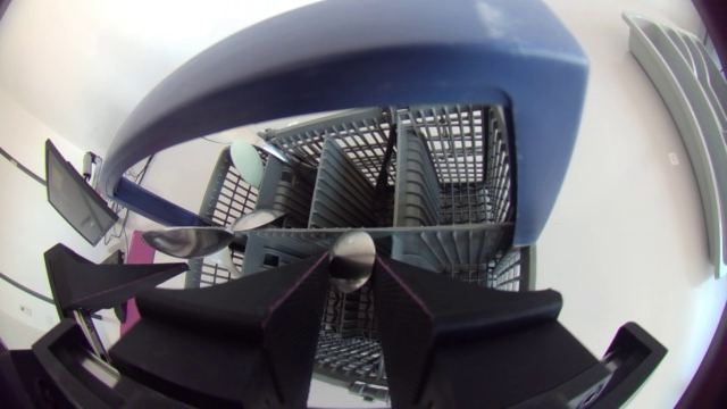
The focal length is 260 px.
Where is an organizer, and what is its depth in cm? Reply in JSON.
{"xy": [412, 163], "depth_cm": 14.5}
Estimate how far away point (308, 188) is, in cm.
21.0
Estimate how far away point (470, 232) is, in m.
0.099
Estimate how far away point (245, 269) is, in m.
0.158
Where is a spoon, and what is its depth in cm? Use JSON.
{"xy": [354, 273], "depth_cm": 10.2}
